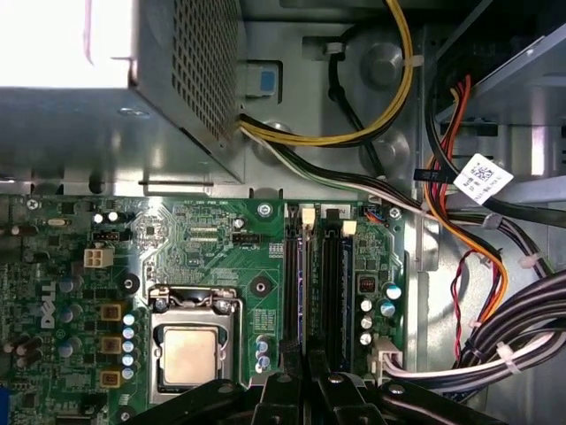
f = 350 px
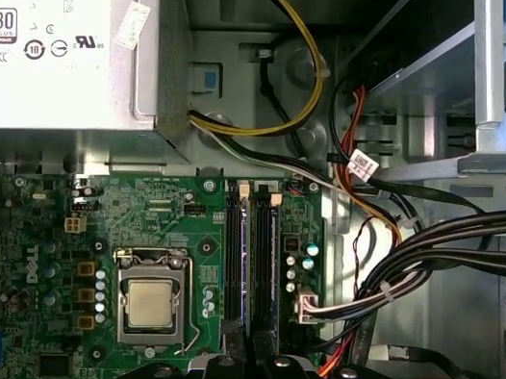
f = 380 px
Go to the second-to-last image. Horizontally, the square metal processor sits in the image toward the left.
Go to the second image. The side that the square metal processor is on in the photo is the left.
